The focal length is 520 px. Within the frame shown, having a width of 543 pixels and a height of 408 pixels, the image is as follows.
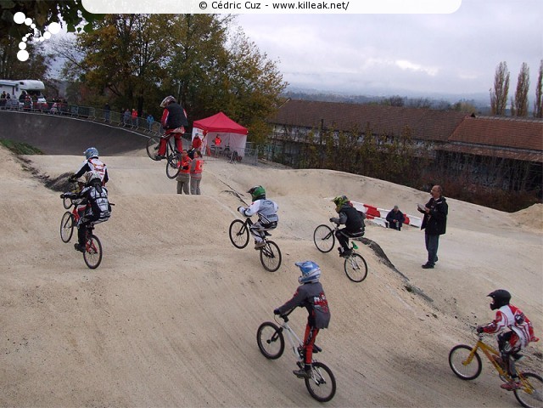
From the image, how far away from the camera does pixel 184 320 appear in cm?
868

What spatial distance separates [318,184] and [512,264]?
1322cm

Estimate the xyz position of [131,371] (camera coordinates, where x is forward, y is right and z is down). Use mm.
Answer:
(7152, -1932, 2319)

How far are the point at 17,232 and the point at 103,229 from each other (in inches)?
73.5

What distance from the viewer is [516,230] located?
25.2m

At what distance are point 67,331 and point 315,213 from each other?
1409 cm

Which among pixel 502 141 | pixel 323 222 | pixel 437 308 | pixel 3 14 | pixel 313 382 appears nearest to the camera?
pixel 3 14

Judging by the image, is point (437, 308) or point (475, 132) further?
point (475, 132)

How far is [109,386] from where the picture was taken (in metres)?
6.76

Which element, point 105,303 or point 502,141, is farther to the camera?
point 502,141

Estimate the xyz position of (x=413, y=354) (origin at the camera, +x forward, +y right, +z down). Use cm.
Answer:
(952, 262, 276)

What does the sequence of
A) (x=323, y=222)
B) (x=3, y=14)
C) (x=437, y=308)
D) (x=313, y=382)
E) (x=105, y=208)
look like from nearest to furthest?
1. (x=3, y=14)
2. (x=313, y=382)
3. (x=105, y=208)
4. (x=437, y=308)
5. (x=323, y=222)

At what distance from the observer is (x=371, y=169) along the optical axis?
41.1 metres

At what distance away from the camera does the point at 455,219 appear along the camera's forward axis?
2648 centimetres

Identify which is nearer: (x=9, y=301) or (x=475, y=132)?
(x=9, y=301)

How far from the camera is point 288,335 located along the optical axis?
25.9 ft

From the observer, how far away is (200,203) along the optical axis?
14656 mm

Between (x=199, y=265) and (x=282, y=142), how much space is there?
122 feet

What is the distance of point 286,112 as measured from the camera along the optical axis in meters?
64.4

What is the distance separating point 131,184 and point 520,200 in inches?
1090

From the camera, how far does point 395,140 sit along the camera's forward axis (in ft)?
136

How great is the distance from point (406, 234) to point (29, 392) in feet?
54.6

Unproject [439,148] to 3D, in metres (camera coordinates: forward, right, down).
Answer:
(43.41, 14.07, -4.67)
